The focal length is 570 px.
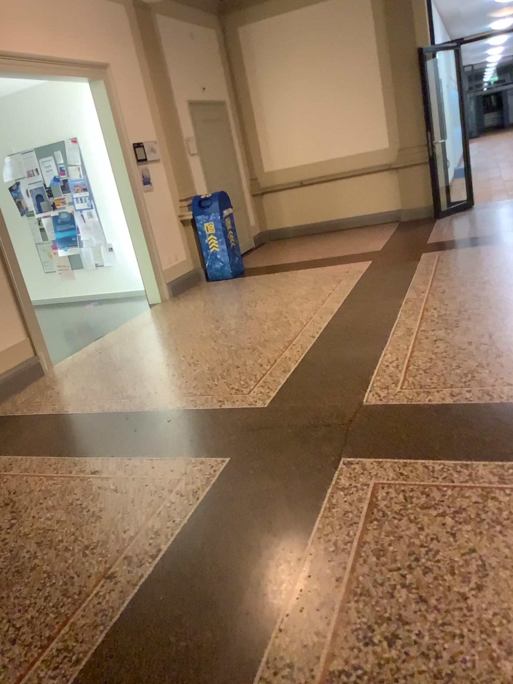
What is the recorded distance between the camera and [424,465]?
2398 mm

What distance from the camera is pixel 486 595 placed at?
1714 mm

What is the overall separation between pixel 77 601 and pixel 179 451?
1.05 metres

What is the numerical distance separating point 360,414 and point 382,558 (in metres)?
1.08

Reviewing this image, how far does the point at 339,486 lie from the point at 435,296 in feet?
8.81

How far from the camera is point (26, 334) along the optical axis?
4.74 m

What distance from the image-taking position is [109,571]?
2.18 meters

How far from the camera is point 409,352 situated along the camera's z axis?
3.61 m

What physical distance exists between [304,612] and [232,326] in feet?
10.9

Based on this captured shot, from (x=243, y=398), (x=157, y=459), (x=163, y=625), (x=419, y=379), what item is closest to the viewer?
(x=163, y=625)

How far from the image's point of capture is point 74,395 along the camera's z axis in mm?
4152

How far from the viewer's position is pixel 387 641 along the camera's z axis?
64.1 inches

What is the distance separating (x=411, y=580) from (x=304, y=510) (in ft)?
1.82

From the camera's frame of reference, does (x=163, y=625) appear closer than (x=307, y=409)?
Yes

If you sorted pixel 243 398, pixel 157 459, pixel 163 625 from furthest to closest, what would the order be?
1. pixel 243 398
2. pixel 157 459
3. pixel 163 625

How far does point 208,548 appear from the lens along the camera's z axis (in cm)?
219

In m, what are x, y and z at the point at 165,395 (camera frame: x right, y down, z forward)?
(-0.60, 0.41, 3.82)

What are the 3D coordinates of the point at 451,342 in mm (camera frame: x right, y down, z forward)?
(1261, 48, 3635)

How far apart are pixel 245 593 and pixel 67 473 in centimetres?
149

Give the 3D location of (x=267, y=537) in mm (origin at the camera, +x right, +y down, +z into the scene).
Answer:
(46, 776, 2170)

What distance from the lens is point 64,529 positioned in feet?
8.25

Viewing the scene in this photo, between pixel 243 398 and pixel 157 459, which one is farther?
pixel 243 398

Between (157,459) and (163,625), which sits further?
(157,459)
